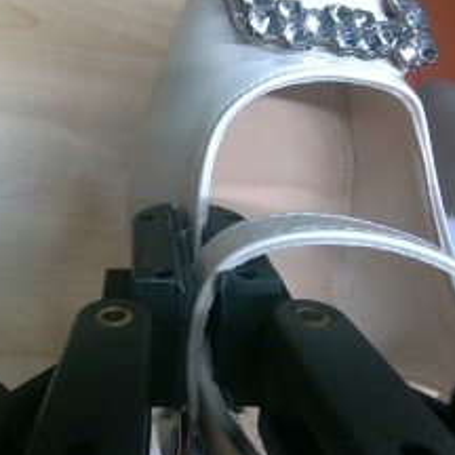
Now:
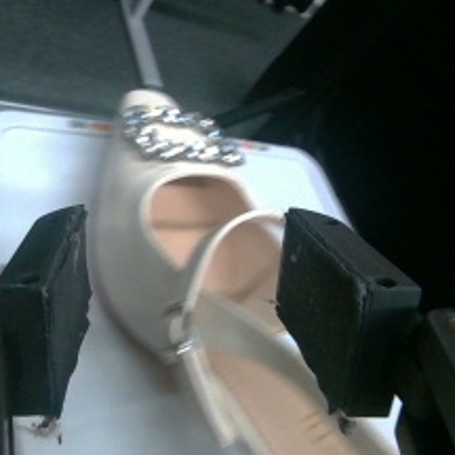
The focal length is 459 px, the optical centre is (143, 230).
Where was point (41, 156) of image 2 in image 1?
out of view
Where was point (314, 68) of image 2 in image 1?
out of view
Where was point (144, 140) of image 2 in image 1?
moved
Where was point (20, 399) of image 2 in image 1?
on the gripper
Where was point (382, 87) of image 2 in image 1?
out of view
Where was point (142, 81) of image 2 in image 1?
out of view
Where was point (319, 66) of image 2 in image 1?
out of view
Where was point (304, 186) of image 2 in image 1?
out of view
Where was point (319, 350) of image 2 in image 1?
on the gripper
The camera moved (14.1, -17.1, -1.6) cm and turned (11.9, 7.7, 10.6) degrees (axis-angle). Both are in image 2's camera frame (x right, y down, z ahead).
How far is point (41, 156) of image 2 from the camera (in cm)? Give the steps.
In image 1: out of view, so can't triangulate
Depth by eye ≈ 22.1 cm
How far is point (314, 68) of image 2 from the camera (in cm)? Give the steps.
In image 1: out of view, so can't triangulate
Depth by eye ≈ 137.8 cm
